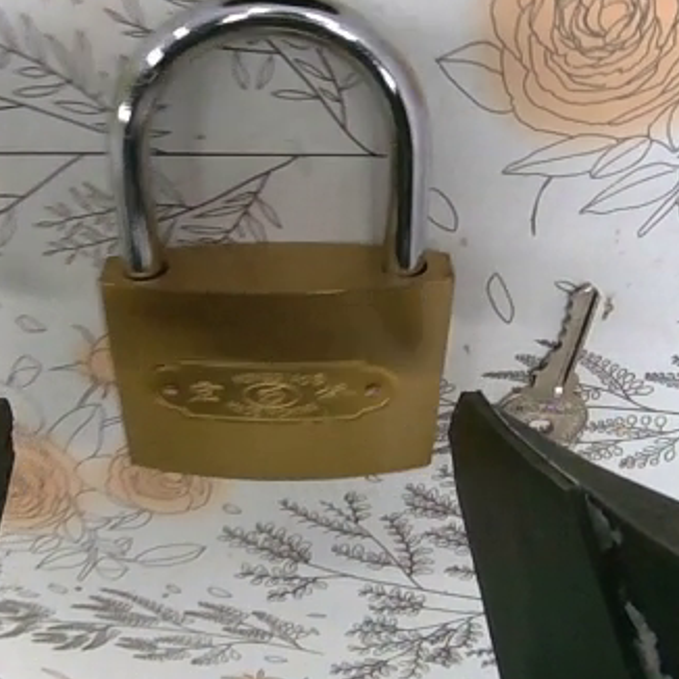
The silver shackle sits 13.1 centimeters from the camera.
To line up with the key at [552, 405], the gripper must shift right.
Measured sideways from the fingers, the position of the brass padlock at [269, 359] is 0.7 centimeters right.
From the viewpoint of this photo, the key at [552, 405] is 18.0 centimeters away.
